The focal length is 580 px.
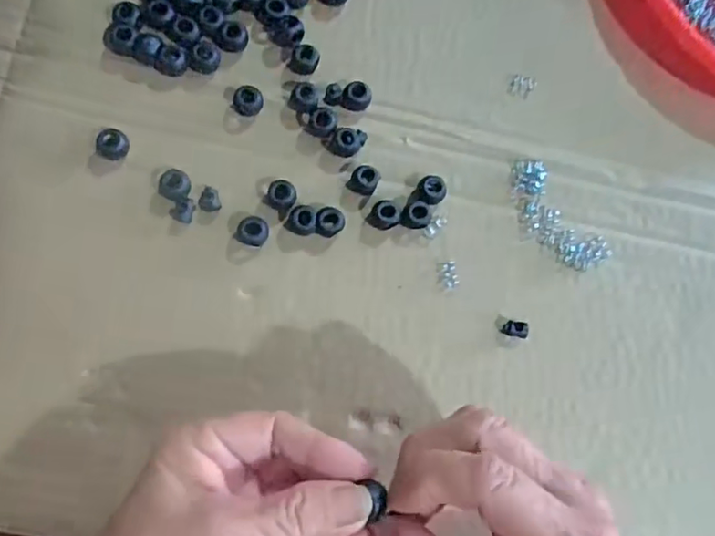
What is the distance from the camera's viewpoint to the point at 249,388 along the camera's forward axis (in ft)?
0.950

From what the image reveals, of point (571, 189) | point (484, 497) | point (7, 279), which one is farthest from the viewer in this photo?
point (571, 189)

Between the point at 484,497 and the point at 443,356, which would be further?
the point at 443,356

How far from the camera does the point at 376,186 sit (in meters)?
0.312

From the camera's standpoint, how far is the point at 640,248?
0.329 m

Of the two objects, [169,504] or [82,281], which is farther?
[82,281]

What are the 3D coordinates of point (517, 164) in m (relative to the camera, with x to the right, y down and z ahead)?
(0.090, -0.058, 0.326)

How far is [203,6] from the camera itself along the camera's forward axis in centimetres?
30.8

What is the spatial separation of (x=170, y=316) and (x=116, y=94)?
12.1 cm

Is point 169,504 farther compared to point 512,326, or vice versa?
point 512,326

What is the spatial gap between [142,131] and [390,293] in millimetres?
155

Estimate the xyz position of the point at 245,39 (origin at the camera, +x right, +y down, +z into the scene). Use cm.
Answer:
(-5.9, -12.1, 30.8)

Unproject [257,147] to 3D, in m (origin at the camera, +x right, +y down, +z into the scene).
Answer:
(-0.053, -0.065, 0.311)

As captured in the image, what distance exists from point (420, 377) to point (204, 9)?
225 millimetres

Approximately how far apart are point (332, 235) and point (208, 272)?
6.6 cm

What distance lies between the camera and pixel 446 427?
22.0cm

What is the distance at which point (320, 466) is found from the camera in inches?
8.92

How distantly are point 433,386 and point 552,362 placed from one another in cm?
6.7

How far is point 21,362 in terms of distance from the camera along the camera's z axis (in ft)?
0.928

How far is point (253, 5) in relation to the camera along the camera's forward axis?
315 mm

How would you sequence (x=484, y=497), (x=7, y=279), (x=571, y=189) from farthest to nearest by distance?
(x=571, y=189) → (x=7, y=279) → (x=484, y=497)

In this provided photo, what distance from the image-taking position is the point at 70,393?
11.11 inches

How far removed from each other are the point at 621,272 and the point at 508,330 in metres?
0.076
